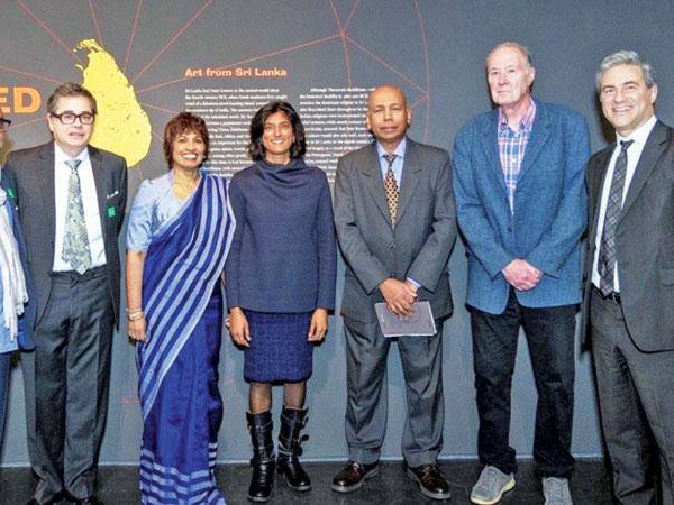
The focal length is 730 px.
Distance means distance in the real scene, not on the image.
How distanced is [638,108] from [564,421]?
1338 millimetres

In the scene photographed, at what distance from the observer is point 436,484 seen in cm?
328

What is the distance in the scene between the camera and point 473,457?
381cm

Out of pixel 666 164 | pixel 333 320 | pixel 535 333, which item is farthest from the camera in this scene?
pixel 333 320

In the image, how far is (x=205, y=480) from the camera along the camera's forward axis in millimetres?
3039

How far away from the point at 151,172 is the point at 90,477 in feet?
4.82

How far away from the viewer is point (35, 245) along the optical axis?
2954 mm

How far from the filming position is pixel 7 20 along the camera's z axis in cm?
351

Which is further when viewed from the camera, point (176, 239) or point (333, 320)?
point (333, 320)

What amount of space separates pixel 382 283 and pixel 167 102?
4.66ft

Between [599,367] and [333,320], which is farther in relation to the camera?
[333,320]

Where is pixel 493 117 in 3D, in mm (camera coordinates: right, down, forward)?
(679, -588, 3215)

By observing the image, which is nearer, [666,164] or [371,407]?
[666,164]

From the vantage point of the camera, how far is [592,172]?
2982mm

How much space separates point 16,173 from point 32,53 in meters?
0.85

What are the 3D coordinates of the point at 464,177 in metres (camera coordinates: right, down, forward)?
(0.56, -0.33, 3.23)

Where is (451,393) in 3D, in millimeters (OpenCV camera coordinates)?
(585, 725, 3799)

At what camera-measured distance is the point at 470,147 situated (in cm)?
322

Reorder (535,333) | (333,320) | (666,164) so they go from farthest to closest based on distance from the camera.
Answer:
(333,320) → (535,333) → (666,164)

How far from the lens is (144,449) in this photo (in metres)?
3.09

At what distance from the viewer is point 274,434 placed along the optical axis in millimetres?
3720

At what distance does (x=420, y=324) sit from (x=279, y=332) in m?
0.62

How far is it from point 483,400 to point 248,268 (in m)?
1.20
